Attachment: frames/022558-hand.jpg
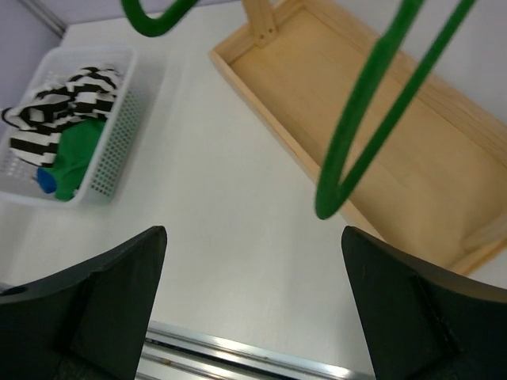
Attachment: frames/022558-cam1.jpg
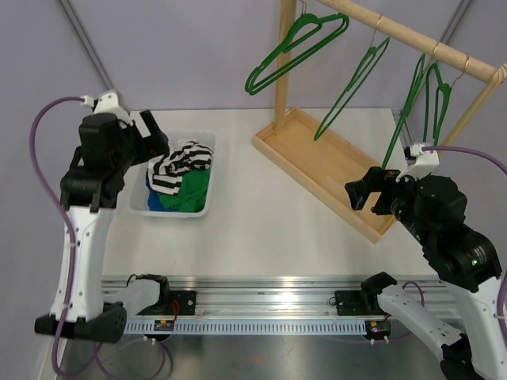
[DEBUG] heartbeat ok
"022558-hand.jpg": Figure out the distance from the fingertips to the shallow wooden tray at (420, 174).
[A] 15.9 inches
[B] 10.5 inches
A
